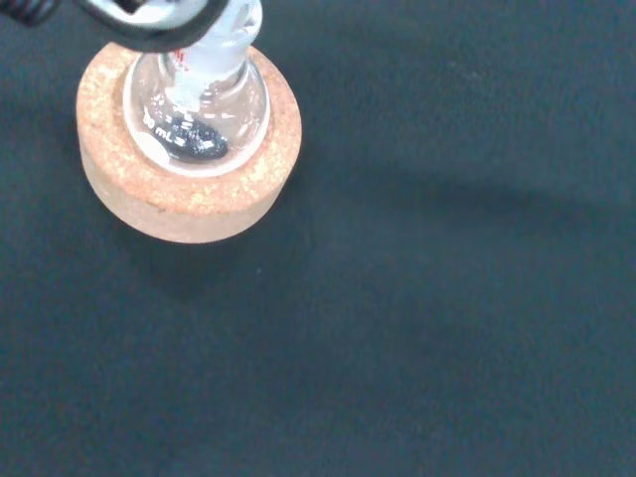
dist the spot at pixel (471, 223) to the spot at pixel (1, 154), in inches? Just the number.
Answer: 7.5
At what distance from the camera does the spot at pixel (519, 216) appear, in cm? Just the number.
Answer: 28.2
